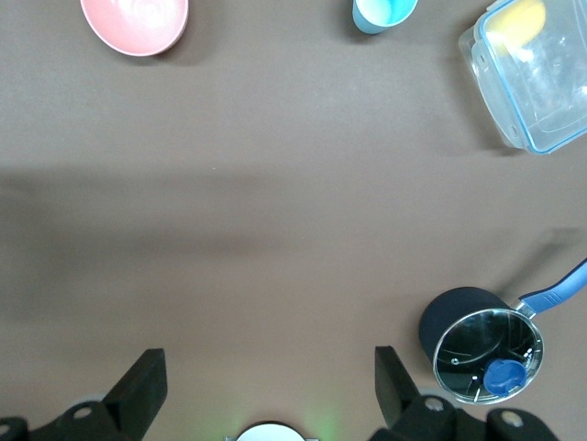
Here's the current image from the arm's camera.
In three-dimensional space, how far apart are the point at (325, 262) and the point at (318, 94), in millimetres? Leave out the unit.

271

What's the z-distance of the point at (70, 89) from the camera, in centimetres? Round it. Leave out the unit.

53

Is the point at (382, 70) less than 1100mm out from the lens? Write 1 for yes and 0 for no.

1

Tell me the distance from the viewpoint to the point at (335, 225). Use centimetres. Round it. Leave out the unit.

59

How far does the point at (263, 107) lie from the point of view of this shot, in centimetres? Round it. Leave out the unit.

54

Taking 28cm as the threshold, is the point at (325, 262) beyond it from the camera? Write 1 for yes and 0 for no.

1

